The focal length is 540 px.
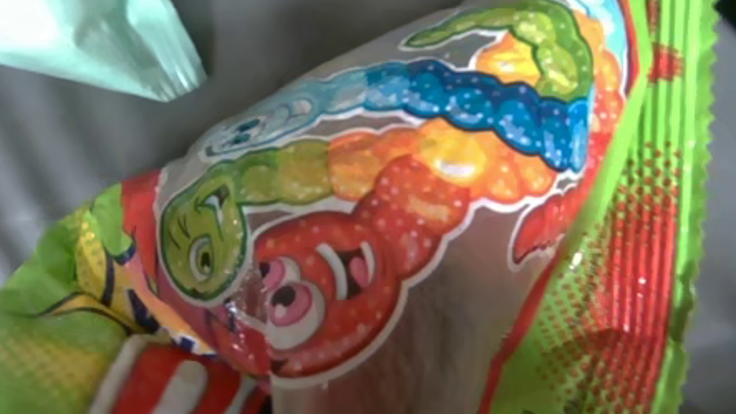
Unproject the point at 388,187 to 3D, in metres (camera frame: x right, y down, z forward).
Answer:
(0.003, -0.003, 0.073)

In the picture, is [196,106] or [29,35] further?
[196,106]

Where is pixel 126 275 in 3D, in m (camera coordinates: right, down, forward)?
(-0.043, 0.012, 0.094)

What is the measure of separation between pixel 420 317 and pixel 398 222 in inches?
0.50

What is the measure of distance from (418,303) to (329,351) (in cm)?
1.3

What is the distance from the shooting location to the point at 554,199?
8.3cm

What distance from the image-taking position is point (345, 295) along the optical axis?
7.0 centimetres

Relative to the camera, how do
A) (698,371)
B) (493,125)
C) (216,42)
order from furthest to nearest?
(698,371)
(216,42)
(493,125)

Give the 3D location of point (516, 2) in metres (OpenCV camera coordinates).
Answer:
(0.024, -0.033, 0.087)

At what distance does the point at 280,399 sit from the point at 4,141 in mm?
82

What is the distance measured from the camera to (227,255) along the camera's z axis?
7.7 centimetres

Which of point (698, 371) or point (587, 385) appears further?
point (698, 371)

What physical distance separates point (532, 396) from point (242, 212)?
6.8 centimetres

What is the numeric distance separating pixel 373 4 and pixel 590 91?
0.142ft

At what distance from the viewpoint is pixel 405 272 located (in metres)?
0.07

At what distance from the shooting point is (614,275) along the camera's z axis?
104mm

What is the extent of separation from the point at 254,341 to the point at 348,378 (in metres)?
0.02

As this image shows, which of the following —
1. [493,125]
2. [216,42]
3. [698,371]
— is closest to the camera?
[493,125]

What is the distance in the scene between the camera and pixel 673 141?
98 mm

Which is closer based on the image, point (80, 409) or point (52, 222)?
point (80, 409)

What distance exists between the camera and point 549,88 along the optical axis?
83mm

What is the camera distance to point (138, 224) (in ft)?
0.30

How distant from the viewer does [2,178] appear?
0.11 m
